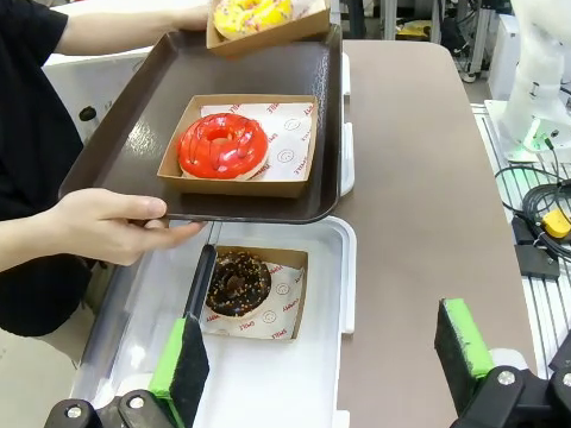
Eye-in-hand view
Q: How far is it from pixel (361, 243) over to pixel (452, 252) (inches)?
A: About 5.4 inches
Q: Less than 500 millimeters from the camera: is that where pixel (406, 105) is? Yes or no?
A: No
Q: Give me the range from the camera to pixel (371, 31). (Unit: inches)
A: About 104.0 inches
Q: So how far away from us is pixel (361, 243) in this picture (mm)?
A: About 615 millimeters
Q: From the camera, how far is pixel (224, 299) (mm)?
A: About 539 millimeters
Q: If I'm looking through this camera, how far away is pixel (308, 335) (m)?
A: About 0.518 meters
